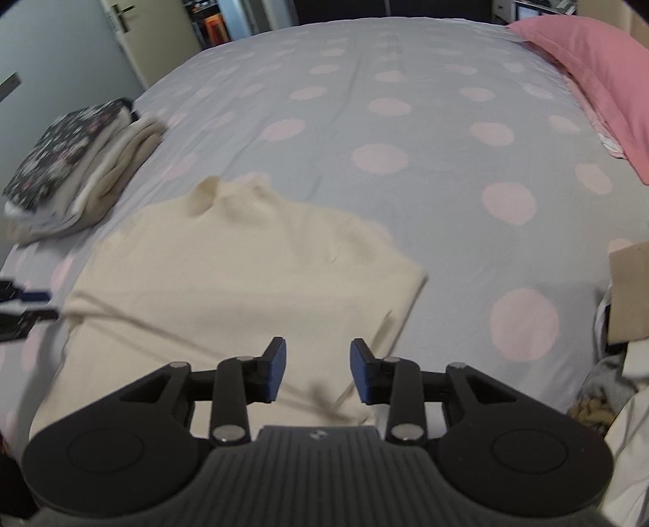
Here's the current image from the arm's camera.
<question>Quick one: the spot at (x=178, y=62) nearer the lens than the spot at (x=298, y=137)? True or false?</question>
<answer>False.</answer>
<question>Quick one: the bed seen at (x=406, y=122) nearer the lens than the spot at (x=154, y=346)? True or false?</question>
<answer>False.</answer>
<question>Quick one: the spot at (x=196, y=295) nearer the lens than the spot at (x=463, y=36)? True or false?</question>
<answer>True.</answer>
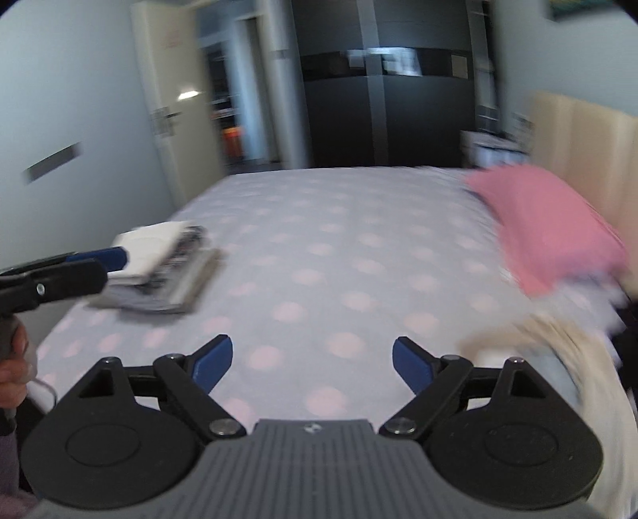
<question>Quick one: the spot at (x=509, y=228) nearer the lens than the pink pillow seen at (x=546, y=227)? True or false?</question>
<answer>False.</answer>
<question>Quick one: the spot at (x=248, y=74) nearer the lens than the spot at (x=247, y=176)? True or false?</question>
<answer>False.</answer>
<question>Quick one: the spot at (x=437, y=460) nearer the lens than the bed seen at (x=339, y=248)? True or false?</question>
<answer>True.</answer>
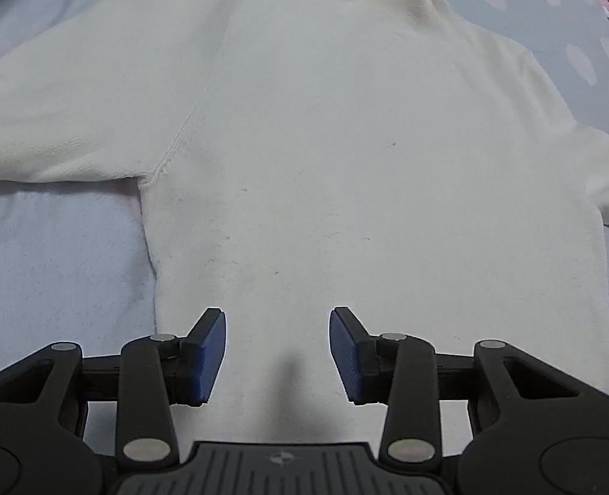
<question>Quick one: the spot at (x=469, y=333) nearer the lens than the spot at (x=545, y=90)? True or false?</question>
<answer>True.</answer>
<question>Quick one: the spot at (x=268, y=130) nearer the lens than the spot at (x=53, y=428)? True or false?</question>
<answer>False.</answer>
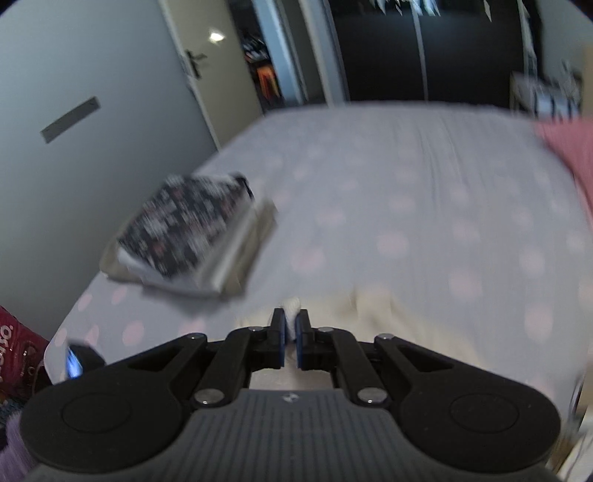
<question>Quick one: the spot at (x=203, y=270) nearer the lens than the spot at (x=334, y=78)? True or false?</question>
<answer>True.</answer>
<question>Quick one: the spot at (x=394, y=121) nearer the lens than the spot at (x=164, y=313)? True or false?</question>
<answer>False.</answer>
